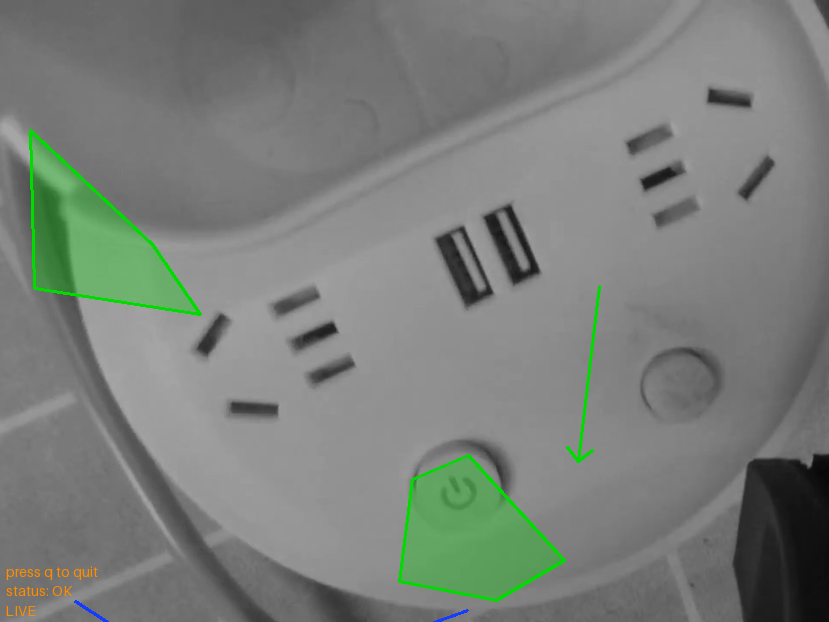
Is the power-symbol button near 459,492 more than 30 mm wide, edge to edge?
nope
